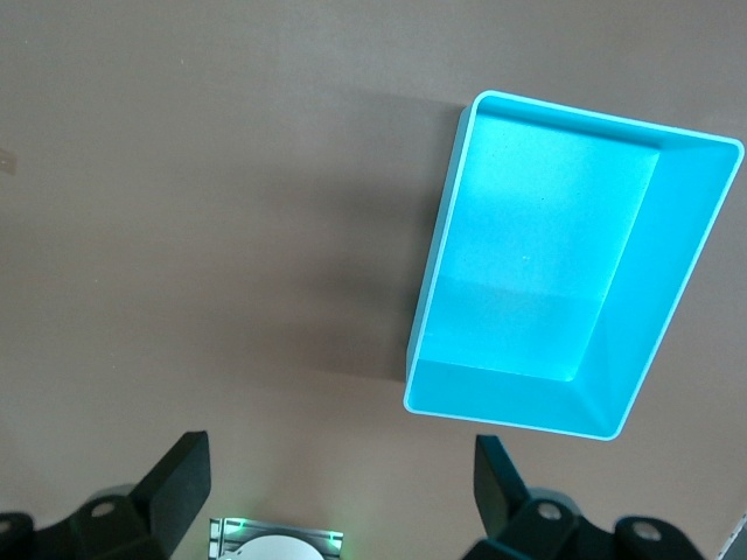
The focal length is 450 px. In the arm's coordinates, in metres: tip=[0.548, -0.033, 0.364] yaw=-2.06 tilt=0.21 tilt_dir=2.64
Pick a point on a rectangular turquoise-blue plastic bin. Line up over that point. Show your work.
Rectangular turquoise-blue plastic bin: at (577, 215)
Going straight down, the gripper lands at: (363, 232)
Offset right in the picture ~ 0.240 m
Offset up in the picture ~ 0.017 m
Picture right, in the arm's axes = (cos(yaw), sin(yaw)) = (cos(-2.06), sin(-2.06)) = (-0.470, -0.883)
Picture up, in the arm's axes = (-sin(yaw), cos(yaw)) = (0.883, -0.470)
Move = offset right * picture right + offset up * picture up = 0.240 * (-0.470, -0.883) + 0.017 * (0.883, -0.470) = (-0.098, -0.220) m
Goal = tip + move = (0.548, -0.033) + (-0.098, -0.220) = (0.450, -0.253) m
Length of the move = sqrt((-0.098)**2 + (-0.220)**2) = 0.241 m
Already lined up (within 0.02 m)? 0.241 >= 0.02, so no
